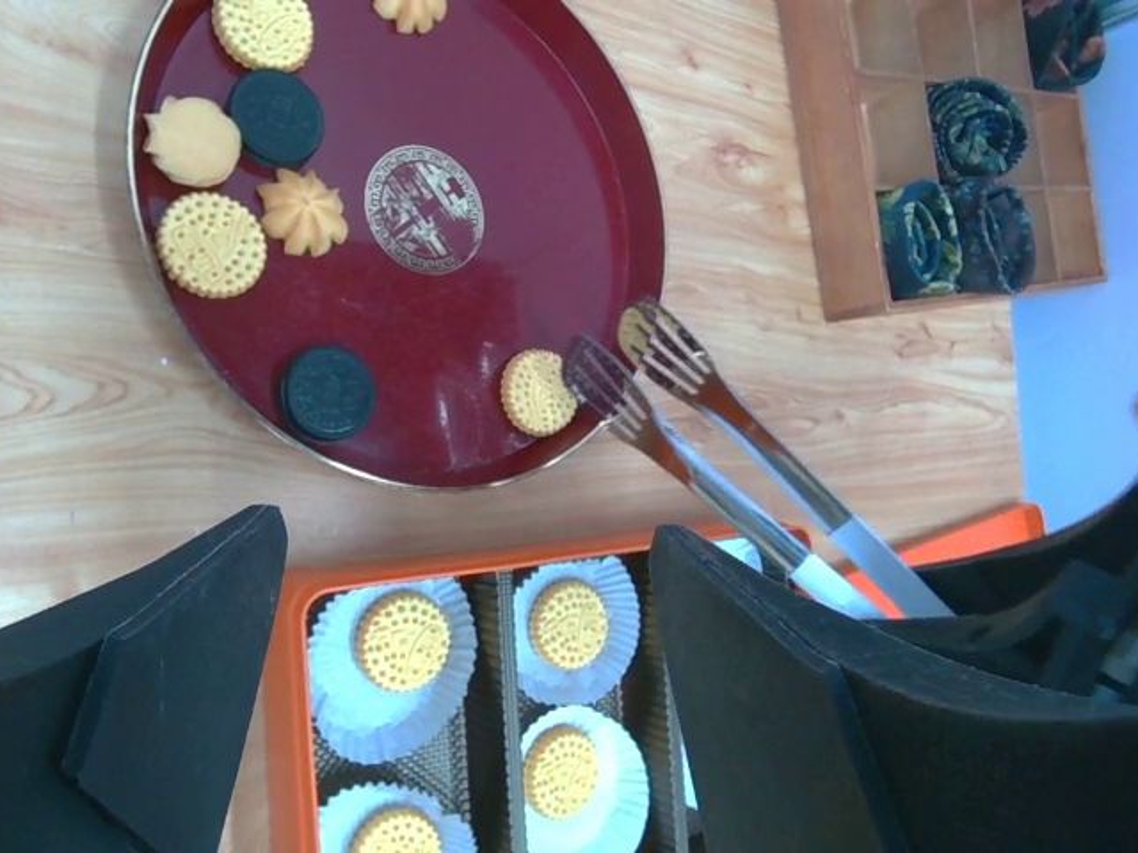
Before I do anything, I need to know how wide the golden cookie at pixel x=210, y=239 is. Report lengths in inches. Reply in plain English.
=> To fit around the golden cookie at pixel x=210, y=239, the fingers should spread 1.8 in.
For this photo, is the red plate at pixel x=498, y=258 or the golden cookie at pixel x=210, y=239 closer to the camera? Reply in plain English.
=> In the depth comparison of the red plate at pixel x=498, y=258 and the golden cookie at pixel x=210, y=239, the closer one is the golden cookie.
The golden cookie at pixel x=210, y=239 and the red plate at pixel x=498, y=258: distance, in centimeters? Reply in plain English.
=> The vector from the golden cookie at pixel x=210, y=239 to the red plate at pixel x=498, y=258 has a length of 16.0 cm.
